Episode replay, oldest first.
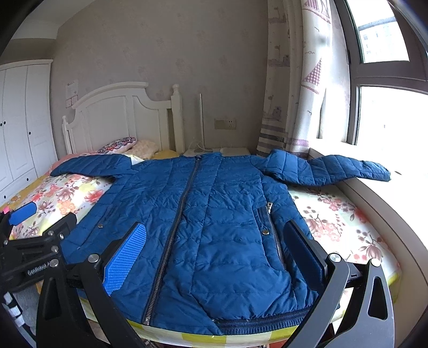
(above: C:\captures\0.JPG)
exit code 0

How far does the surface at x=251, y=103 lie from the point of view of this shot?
108 centimetres
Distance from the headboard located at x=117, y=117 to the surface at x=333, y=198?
146 centimetres
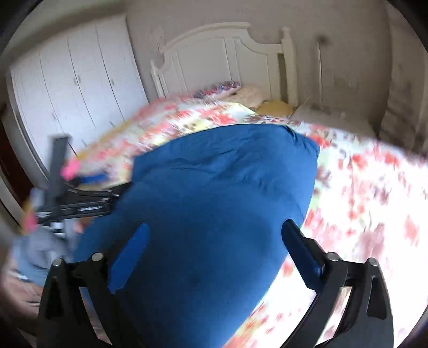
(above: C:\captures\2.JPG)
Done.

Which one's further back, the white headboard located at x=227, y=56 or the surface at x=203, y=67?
the surface at x=203, y=67
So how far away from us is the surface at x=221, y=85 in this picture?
124 centimetres
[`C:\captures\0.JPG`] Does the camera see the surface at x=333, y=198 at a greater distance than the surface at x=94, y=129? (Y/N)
N
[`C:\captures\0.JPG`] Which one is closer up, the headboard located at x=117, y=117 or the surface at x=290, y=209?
the surface at x=290, y=209
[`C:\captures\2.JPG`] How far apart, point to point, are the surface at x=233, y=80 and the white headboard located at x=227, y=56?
21 centimetres
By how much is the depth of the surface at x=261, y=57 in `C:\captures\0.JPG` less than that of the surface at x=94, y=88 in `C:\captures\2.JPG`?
35 centimetres
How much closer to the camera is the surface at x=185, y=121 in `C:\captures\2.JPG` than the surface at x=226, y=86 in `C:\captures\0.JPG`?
48 centimetres
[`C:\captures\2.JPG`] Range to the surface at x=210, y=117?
58 centimetres
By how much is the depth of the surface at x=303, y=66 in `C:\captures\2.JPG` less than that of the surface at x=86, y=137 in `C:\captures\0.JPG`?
38 centimetres
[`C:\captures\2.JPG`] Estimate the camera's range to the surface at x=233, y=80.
117 centimetres
